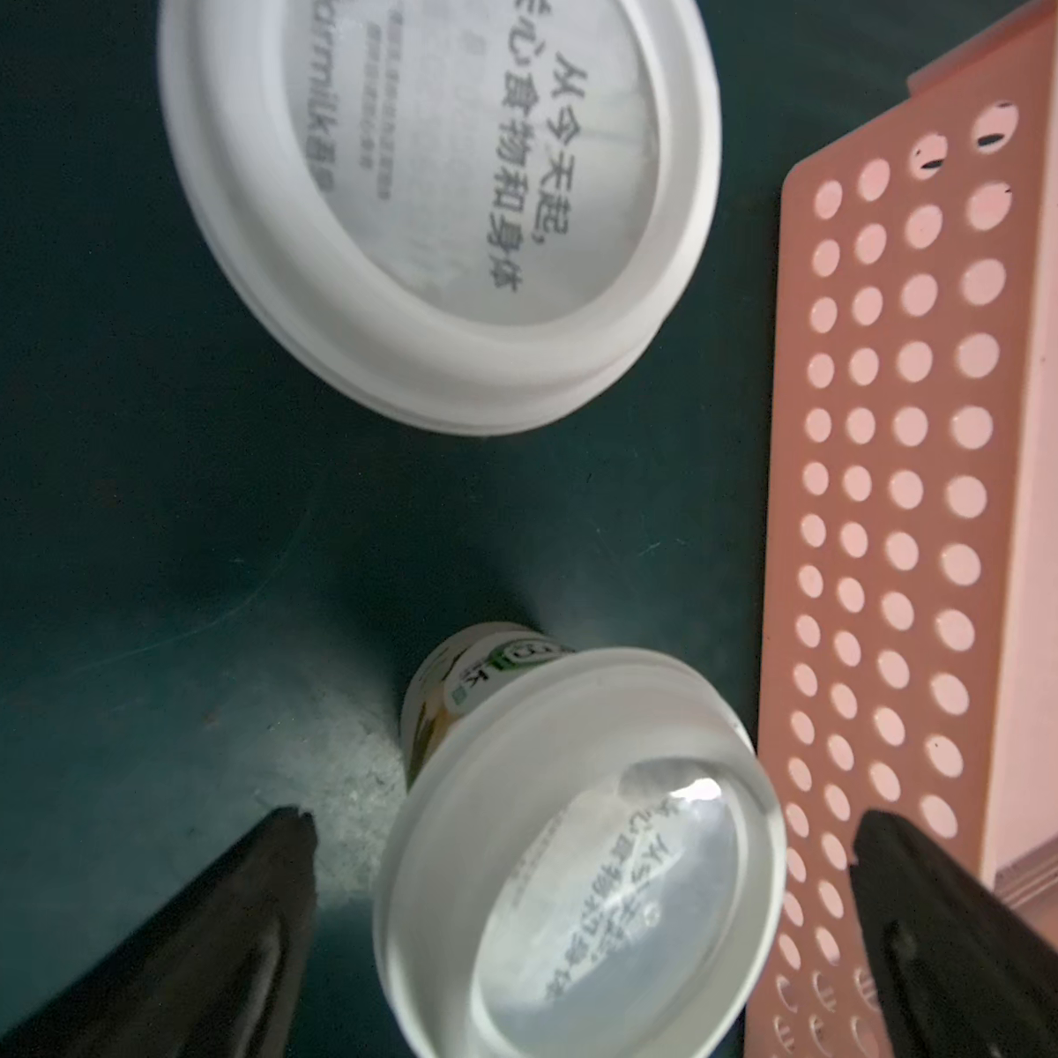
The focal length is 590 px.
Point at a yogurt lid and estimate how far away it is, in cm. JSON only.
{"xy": [451, 167], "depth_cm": 8.0}
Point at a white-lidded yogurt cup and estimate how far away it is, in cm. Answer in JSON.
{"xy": [581, 887], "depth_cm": 8.9}
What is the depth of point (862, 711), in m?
0.161
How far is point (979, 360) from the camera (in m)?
0.126
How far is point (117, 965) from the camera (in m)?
0.064
